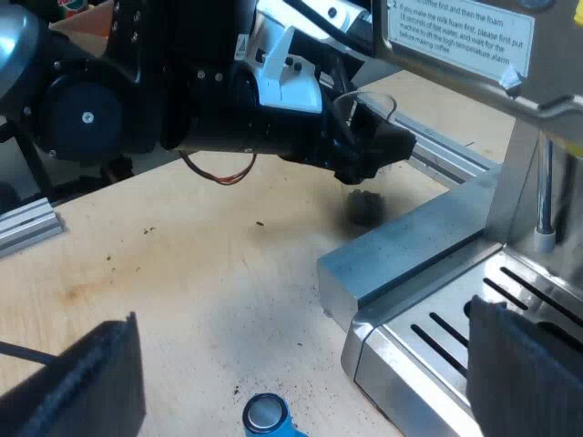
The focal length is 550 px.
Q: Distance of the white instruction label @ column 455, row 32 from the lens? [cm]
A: 19.8cm.
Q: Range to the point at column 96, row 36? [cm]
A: 94.5cm.
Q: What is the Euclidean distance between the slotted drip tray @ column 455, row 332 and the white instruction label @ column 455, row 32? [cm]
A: 19.4cm.
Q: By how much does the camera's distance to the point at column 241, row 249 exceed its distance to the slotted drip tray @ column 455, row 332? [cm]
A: 16.3cm.
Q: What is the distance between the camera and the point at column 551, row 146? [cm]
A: 31.4cm.
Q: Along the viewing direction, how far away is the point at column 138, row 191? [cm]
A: 58.5cm.
